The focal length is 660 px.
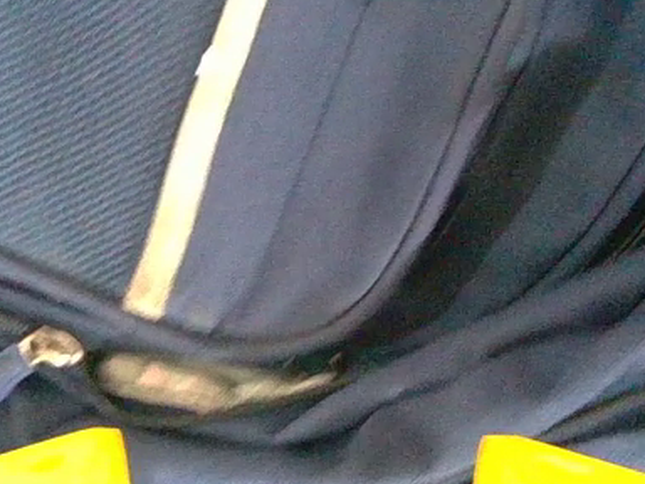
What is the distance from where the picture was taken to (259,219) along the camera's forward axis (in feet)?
0.50

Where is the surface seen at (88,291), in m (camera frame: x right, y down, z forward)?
(-0.058, 0.012, 0.161)

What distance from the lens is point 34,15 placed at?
15.1 centimetres

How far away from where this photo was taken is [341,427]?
6.25 inches

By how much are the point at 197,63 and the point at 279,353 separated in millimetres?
71

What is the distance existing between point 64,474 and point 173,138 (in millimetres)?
89

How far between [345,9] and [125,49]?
0.05m

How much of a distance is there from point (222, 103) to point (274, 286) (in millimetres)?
44

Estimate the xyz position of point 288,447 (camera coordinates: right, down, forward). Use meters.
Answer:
(-0.008, 0.050, 0.162)

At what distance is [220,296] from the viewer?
6.21 inches

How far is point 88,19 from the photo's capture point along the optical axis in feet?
0.49

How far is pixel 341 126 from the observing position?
14.5 centimetres

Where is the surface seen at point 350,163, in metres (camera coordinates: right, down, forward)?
(0.006, -0.017, 0.147)

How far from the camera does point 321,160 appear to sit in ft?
0.48

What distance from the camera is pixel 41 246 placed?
16.0 centimetres

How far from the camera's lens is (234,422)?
0.17m

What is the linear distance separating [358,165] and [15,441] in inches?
5.23

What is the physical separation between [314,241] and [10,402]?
10.9 centimetres
